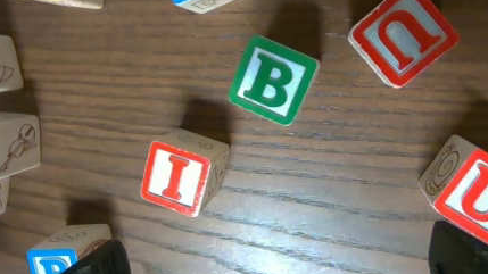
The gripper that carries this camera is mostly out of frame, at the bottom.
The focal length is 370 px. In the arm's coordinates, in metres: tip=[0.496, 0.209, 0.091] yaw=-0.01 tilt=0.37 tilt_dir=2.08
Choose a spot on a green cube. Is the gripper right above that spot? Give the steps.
Green cube: pixel (276, 71)
Where the gripper would land: (303, 175)
Offset right in the picture ≈ -0.008 m
Offset up in the picture ≈ 0.052 m
Picture right, in the arm's axes = (cos(yaw), sin(yaw)) = (cos(-0.01), sin(-0.01)) = (1.000, -0.010)
Picture up, in the arm's axes = (-sin(yaw), cos(yaw)) = (0.010, 1.000)
Move = offset right * picture right + offset up * picture up = -0.008 * (1.000, -0.010) + 0.052 * (0.010, 1.000) = (-0.007, 0.052) m
New position = tip + move = (0.496, 0.209) + (-0.007, 0.052) = (0.489, 0.261) m
Distance to move = sqrt((-0.007)^2 + 0.052^2) = 0.052 m
Lined up (within 0.02 m)? 0.052 >= 0.02, so no
